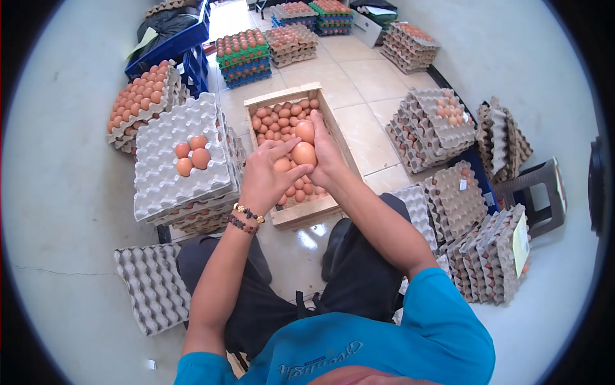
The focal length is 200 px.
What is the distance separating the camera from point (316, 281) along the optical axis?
752 millimetres

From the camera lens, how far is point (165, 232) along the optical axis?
764mm

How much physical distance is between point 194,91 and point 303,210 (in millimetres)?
740

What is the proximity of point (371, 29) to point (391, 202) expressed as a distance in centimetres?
149.2

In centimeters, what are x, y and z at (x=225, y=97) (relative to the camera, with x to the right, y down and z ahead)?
(-46.7, -53.2, 103.0)

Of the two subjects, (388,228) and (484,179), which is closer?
(388,228)

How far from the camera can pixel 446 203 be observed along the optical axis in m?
0.662

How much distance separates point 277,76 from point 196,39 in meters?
0.577

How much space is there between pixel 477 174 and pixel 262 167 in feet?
3.405

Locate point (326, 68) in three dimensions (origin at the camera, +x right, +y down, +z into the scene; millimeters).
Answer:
(151, -782, 1134)

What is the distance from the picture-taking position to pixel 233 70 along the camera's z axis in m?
0.917

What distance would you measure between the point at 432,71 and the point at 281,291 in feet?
6.119

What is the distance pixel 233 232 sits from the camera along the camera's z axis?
0.885 feet

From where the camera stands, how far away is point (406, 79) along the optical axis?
45.62 inches

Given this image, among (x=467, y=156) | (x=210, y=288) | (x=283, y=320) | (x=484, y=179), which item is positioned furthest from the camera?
(x=467, y=156)

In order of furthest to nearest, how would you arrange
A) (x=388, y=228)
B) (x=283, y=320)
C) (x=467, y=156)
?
(x=467, y=156)
(x=283, y=320)
(x=388, y=228)

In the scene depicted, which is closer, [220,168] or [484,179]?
[220,168]

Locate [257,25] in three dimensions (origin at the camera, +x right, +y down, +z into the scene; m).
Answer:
(-0.438, -1.528, 1.368)

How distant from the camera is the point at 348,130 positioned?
989mm

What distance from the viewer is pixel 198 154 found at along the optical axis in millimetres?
397

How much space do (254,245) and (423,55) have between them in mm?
1641

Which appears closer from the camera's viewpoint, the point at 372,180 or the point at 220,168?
the point at 220,168

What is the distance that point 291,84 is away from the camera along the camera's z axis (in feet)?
3.509
